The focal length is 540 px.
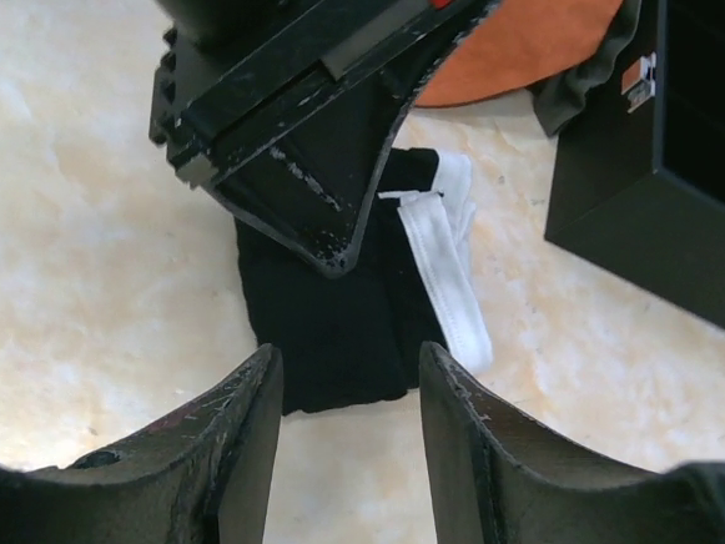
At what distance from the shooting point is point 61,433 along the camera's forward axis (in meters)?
0.187

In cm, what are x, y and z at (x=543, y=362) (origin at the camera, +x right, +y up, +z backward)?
(9.2, -4.6, -27.3)

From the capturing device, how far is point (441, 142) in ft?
0.992

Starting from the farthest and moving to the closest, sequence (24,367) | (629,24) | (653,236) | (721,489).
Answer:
(629,24) > (653,236) > (24,367) > (721,489)

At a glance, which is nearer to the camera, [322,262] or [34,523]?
[34,523]

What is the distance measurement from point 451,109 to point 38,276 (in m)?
0.228

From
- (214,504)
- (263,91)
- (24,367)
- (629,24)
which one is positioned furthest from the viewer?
(629,24)

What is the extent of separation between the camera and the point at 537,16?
0.974ft

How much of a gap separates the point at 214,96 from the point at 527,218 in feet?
0.721

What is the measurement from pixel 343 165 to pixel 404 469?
0.427ft

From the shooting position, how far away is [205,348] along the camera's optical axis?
21.5 centimetres

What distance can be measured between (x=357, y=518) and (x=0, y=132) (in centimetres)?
21.0

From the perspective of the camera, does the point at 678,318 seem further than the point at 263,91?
Yes

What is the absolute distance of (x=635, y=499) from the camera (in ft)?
0.131

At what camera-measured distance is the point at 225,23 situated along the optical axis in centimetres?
13.0

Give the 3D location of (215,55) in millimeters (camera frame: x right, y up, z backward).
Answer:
(-36, 54, -134)

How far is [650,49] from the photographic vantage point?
0.281 m

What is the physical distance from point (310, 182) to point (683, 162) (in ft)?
0.748

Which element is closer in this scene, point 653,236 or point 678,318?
point 653,236

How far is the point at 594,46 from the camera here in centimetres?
30.4

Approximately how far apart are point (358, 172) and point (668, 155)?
0.202 meters

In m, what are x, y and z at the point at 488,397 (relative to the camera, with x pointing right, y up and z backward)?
(0.025, -0.025, -0.106)

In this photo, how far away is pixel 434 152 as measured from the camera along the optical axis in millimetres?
257
